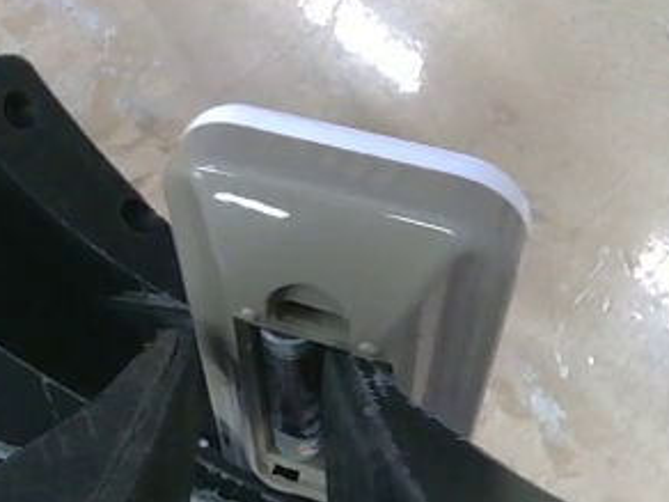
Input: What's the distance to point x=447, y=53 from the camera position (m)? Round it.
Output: about 0.30 m
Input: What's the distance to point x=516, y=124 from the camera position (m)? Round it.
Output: about 0.29 m
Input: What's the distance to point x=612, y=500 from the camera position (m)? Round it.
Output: about 0.30 m
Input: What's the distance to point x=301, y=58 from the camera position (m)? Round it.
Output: about 0.32 m
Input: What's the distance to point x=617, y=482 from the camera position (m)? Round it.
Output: about 0.30 m
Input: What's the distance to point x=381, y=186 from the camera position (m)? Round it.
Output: about 0.11 m
